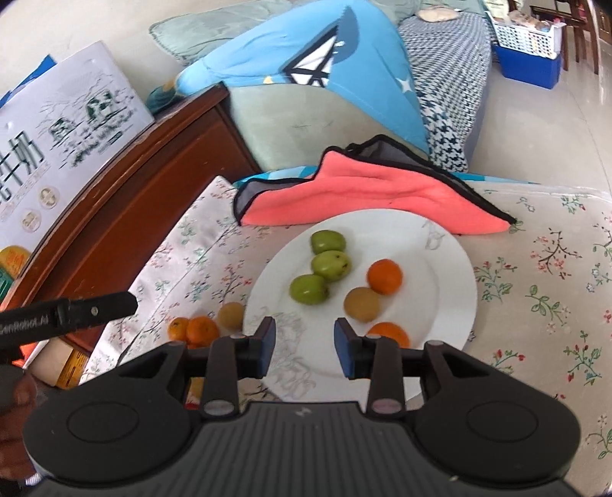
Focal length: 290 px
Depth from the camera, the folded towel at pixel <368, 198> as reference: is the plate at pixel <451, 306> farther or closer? Closer
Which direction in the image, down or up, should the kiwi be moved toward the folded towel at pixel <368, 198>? Up
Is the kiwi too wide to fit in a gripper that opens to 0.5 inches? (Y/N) Y
